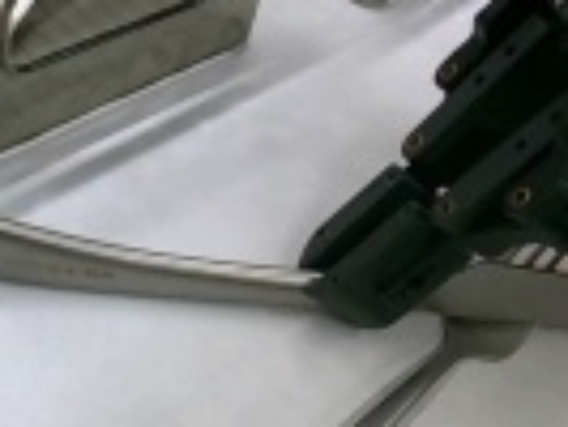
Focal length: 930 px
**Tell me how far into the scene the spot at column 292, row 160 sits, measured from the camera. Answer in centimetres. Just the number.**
30.8

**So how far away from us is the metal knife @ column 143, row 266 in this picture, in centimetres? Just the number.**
25.1

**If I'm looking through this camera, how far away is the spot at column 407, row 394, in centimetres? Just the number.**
25.5

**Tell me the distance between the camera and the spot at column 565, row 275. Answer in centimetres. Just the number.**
26.8

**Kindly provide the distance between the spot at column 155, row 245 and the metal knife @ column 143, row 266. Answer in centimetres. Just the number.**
1.7

